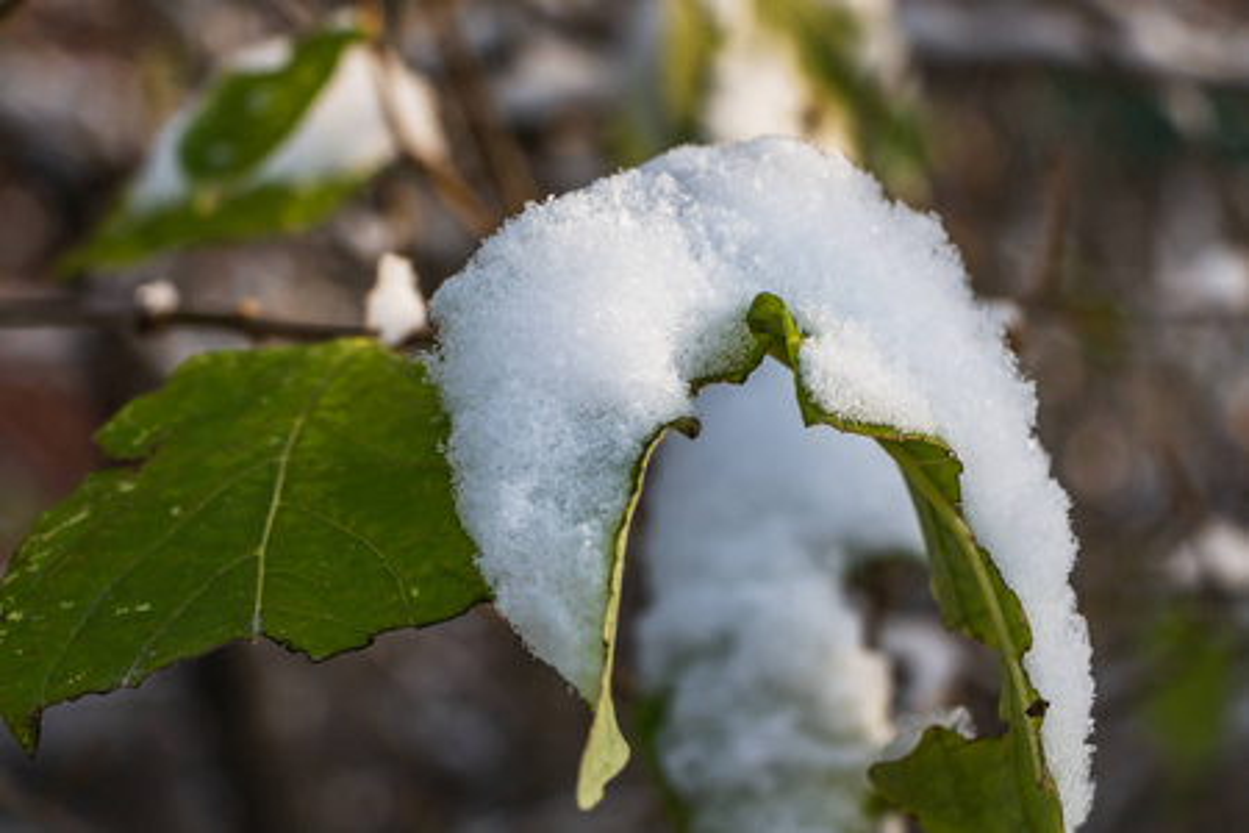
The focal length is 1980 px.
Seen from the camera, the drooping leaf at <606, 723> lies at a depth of 24 cm.
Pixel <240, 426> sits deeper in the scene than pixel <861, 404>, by 4 cm.
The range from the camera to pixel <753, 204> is 27 cm.
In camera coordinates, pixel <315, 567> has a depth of 26 cm.
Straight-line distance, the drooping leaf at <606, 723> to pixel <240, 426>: 8 cm.
